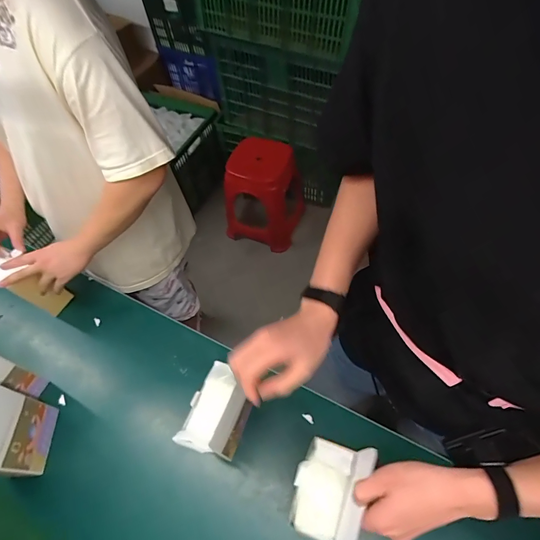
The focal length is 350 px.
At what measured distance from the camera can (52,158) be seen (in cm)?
65.9

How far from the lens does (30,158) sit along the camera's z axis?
0.657 meters

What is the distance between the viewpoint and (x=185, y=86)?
2.300 m

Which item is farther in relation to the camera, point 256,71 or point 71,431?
point 256,71

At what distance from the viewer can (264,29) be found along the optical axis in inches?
49.61

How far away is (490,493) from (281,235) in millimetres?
1550

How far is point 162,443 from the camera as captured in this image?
681mm

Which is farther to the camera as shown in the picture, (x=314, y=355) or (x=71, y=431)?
(x=71, y=431)

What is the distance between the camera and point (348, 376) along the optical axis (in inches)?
26.30

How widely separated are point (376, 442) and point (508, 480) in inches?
12.69

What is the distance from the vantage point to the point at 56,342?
81.6 centimetres

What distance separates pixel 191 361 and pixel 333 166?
1306 mm

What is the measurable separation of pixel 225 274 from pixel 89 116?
1.258 metres

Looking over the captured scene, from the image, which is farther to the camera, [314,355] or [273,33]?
[273,33]

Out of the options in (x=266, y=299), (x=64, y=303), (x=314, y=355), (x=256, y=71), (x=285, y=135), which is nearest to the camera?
(x=314, y=355)

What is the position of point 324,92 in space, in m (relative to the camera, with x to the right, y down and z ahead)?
(0.213, -0.689, 1.354)

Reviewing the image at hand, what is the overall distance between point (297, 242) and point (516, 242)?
1501mm

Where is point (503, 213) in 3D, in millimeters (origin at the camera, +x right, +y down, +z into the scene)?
(267, -64, 398)

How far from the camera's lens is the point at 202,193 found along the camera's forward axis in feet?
6.540

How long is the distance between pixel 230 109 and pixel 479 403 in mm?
1551

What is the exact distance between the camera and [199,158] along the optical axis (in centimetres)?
183.9

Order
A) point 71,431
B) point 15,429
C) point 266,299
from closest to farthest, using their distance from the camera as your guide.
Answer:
point 15,429 → point 71,431 → point 266,299

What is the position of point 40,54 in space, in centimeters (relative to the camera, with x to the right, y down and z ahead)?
(-35.0, -32.9, 53.1)
